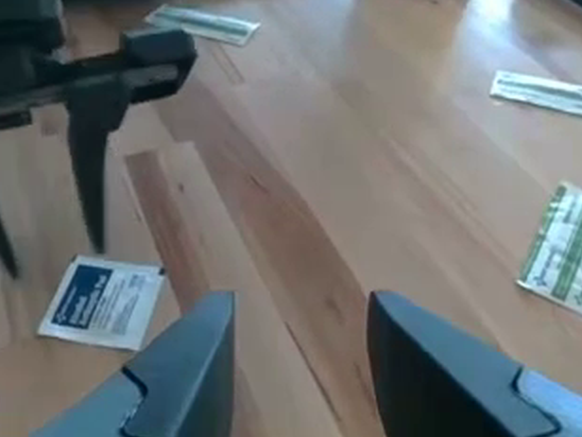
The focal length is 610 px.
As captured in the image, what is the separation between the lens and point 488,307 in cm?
30.3

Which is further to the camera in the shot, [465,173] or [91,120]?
[465,173]

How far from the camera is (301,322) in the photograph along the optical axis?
0.958 feet

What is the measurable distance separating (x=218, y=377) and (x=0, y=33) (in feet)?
0.759

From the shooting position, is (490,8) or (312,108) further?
(490,8)

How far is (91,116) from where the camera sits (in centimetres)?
28.1

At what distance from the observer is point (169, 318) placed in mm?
290

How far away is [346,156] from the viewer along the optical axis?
1.244ft

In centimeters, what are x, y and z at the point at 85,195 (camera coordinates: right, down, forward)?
(-9.7, -1.1, 28.3)

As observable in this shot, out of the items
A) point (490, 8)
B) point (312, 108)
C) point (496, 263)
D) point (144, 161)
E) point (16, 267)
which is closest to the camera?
point (16, 267)

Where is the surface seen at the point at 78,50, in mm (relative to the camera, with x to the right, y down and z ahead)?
(-162, -128, 454)

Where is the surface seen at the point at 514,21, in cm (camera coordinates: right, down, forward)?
(18.1, -16.0, 50.5)

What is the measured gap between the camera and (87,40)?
1.521 feet

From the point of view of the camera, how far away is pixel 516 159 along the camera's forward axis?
1.255 ft

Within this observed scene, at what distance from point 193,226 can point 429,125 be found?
0.173 meters

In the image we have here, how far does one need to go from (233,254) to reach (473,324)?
0.402 ft

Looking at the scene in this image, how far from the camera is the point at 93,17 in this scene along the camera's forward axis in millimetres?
490

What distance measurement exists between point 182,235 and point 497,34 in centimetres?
31.4

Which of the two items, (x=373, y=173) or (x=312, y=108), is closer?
(x=373, y=173)

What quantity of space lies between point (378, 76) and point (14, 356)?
0.998 ft

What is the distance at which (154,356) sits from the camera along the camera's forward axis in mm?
77

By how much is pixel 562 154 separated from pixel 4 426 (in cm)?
34.3

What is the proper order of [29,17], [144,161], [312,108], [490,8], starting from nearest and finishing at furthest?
[29,17]
[144,161]
[312,108]
[490,8]
